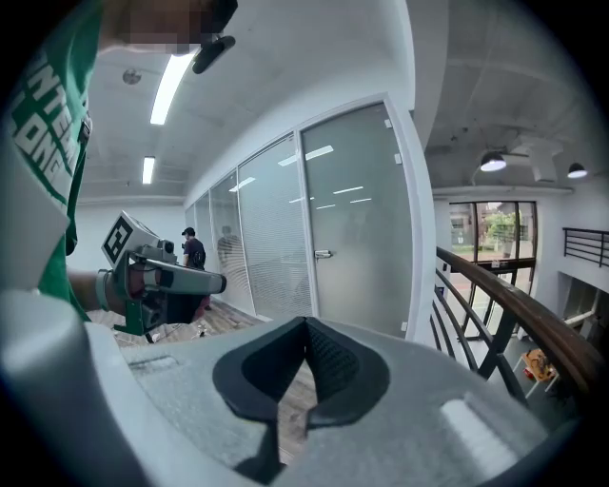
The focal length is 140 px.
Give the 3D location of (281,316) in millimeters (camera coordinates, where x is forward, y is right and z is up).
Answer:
(1709, -335, -937)

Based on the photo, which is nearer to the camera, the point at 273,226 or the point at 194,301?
the point at 194,301

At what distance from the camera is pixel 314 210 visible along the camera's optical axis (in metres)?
1.324

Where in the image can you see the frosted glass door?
(356, 219)

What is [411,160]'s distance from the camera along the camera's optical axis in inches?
31.91

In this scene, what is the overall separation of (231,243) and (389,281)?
7.048ft

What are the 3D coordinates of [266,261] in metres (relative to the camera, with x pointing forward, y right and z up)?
(1.706, -0.492, -0.221)

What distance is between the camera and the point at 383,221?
1015mm

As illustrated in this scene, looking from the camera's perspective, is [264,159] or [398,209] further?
[264,159]

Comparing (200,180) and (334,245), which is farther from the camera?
(200,180)

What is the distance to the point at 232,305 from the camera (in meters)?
2.385

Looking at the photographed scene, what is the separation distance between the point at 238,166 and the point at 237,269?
5.084ft

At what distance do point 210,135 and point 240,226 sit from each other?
2.292 meters

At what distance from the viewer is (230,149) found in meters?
1.913

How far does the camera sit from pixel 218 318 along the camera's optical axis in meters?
1.980

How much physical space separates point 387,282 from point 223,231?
2.431 metres

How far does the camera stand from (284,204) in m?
1.464

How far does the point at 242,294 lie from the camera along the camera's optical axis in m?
2.127
